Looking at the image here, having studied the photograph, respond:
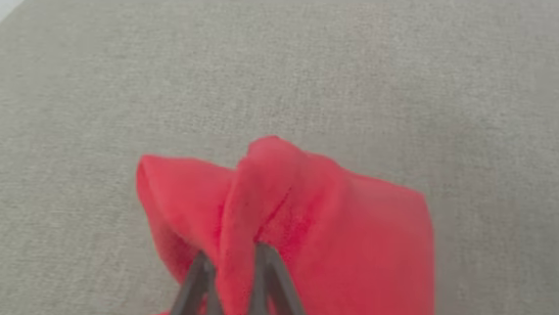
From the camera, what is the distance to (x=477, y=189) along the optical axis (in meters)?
0.28

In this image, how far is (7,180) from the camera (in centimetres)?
29.9

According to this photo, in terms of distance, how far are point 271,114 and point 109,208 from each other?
0.11 metres

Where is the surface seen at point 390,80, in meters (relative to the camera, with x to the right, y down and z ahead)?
(0.071, -0.049, 0.338)

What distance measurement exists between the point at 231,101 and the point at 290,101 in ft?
0.12

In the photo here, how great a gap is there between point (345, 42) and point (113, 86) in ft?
0.54

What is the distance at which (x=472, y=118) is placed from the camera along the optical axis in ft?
1.03

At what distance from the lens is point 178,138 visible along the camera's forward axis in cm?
31.0

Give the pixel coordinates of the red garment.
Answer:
(341, 281)

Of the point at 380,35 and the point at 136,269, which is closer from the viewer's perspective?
the point at 136,269

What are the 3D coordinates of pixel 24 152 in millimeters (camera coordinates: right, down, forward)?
(-163, -3, 315)

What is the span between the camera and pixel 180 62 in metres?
0.37

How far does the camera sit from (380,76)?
0.34 meters

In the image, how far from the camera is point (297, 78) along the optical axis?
0.34 meters

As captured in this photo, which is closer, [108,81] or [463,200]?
[463,200]

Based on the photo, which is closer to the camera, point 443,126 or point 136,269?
point 136,269

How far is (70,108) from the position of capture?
13.39 inches

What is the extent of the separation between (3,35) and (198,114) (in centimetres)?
22.3
